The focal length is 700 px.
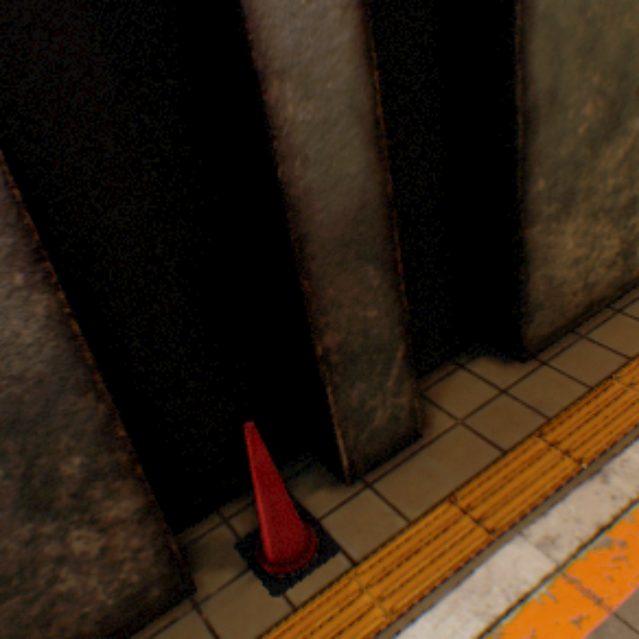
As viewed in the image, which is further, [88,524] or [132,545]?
[132,545]

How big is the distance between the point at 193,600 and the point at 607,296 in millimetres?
3086

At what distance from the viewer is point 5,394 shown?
240 centimetres

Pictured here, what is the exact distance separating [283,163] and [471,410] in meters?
2.00

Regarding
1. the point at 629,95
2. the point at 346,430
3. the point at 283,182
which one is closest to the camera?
the point at 283,182

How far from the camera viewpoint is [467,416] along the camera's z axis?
3.98 meters

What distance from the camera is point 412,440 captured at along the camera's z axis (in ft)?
12.7

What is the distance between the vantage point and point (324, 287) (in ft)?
10.1

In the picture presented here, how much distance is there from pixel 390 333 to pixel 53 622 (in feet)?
6.41

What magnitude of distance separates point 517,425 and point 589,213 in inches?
50.7

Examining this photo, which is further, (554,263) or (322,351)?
(554,263)

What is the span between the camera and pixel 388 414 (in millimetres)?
3671

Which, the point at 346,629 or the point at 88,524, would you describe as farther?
the point at 346,629

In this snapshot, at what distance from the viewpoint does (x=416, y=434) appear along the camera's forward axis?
388 cm

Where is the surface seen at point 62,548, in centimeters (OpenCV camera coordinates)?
(-103, 91, 280)

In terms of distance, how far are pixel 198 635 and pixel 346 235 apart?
191 cm

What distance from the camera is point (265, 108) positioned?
255 cm

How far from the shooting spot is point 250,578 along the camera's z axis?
3.35 m

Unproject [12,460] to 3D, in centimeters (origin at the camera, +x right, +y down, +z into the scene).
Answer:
(-112, 51, 252)

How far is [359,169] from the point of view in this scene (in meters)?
2.92

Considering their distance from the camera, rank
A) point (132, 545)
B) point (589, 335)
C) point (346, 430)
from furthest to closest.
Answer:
point (589, 335)
point (346, 430)
point (132, 545)

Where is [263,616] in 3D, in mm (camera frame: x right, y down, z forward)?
(-255, 1334, 3186)

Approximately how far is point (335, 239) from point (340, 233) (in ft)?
0.11
